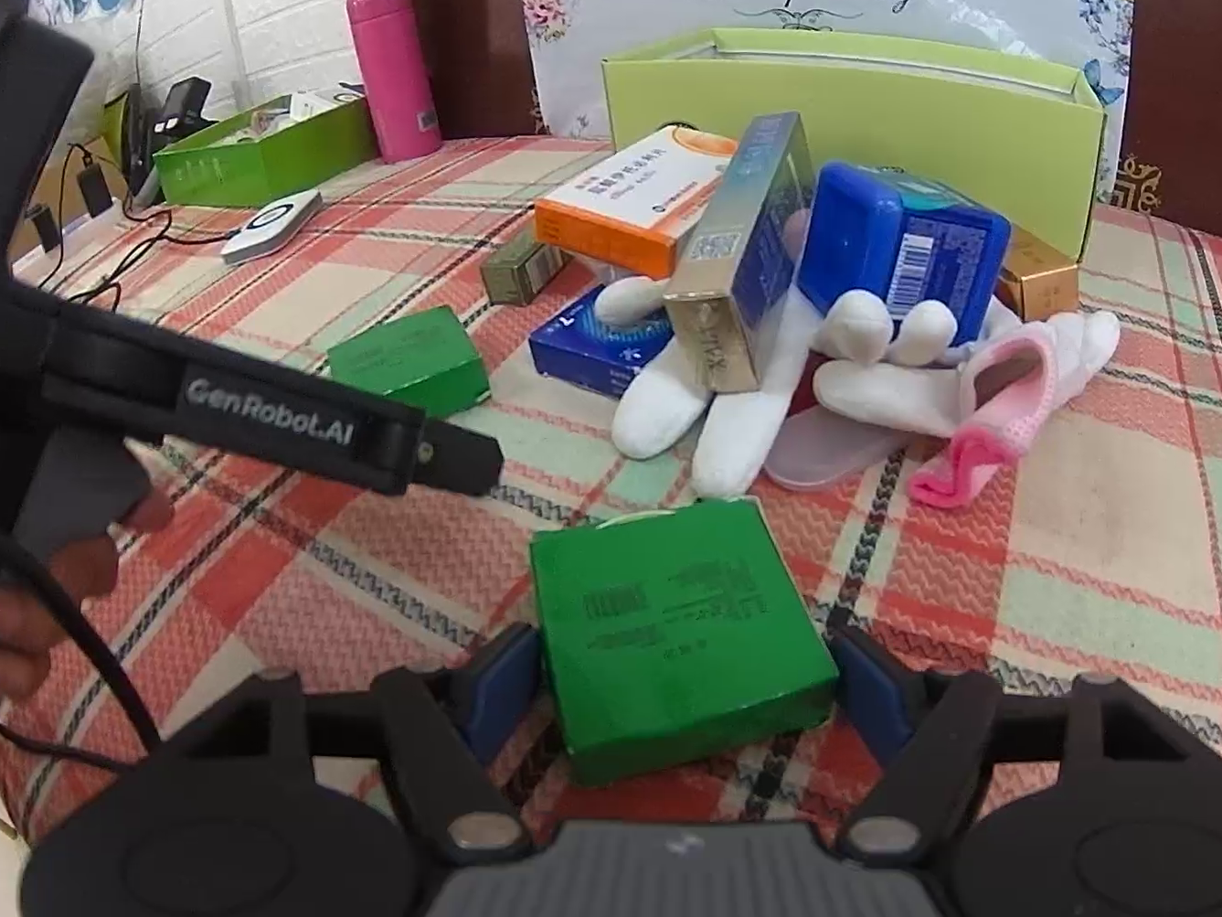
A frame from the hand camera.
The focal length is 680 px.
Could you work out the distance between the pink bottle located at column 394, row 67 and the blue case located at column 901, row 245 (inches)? ~21.9 in
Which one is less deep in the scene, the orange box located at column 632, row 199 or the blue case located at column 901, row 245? the blue case
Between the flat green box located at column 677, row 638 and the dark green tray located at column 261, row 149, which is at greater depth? the dark green tray
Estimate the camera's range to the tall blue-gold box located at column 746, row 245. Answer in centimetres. ~20.2 cm
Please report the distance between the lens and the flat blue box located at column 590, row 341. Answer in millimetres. ~252 mm
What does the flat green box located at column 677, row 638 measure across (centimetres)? ~5.3 cm
